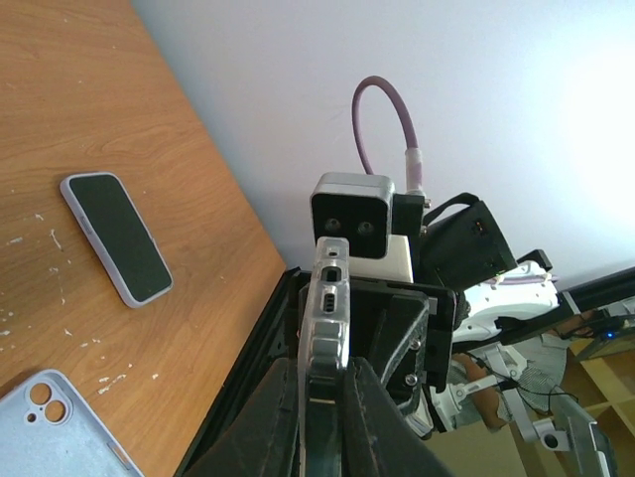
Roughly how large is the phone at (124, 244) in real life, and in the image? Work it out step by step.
Physical span ~ 15.3 cm
Edges: (83, 173), (155, 298)
Apparent span = sqrt((155 - 83)**2 + (298 - 173)**2) = 144 px
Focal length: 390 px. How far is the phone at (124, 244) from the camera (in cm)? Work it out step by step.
Depth = focal length * physical span / apparent span = 390 * 15.3 / 144 = 41.4 cm
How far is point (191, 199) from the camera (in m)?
0.597
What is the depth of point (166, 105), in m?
0.642
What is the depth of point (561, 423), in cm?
77.4
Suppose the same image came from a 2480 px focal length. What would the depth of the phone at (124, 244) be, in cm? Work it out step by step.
Depth = focal length * physical span / apparent span = 2480 * 15.3 / 144 = 263.5 cm
